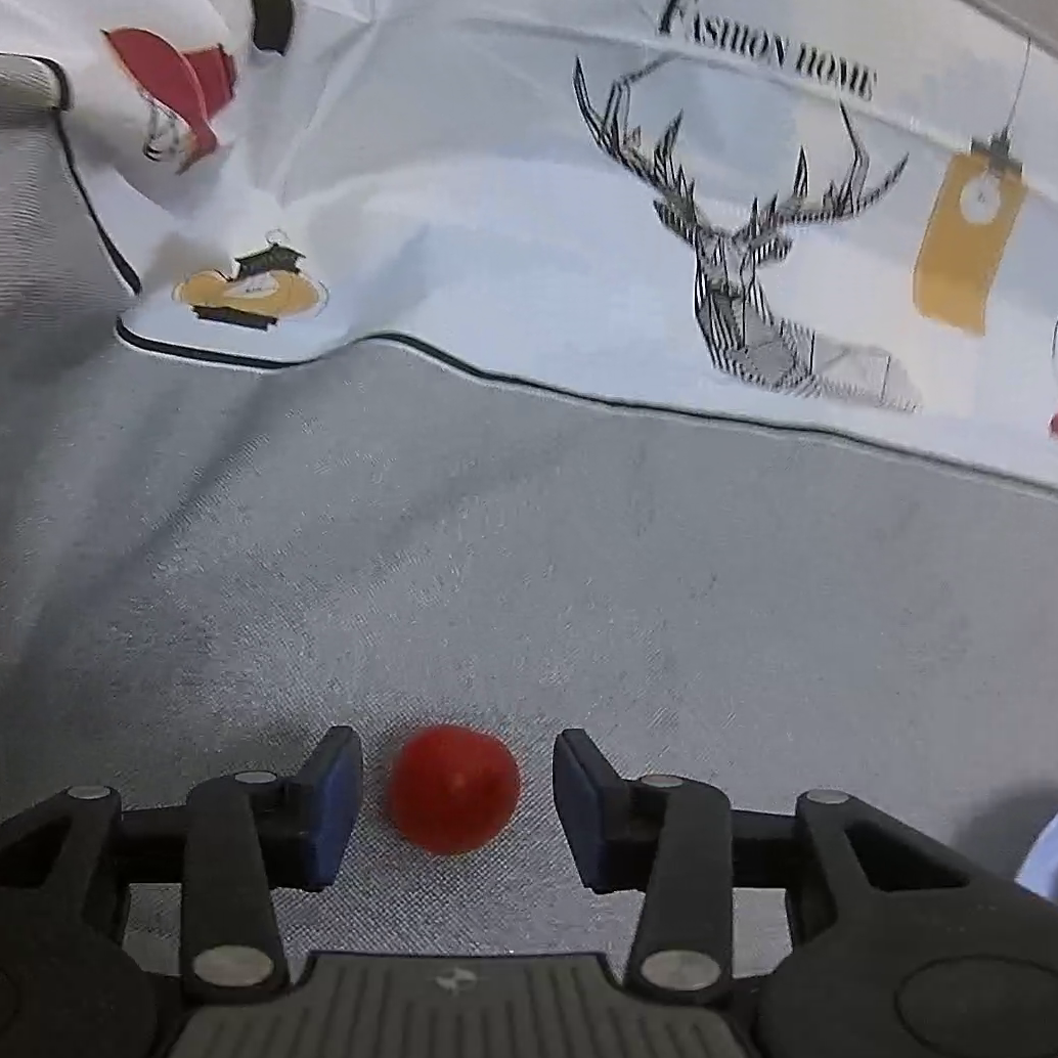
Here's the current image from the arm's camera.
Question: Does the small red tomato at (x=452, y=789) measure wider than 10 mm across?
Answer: Yes.

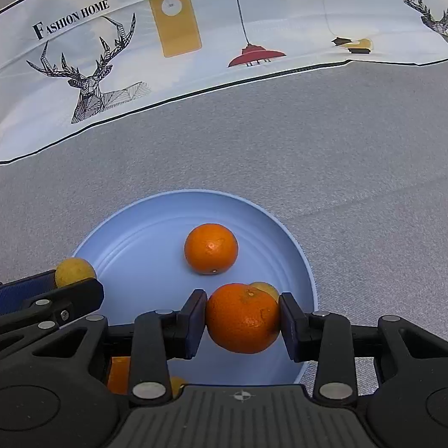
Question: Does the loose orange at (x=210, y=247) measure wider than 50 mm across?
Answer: No.

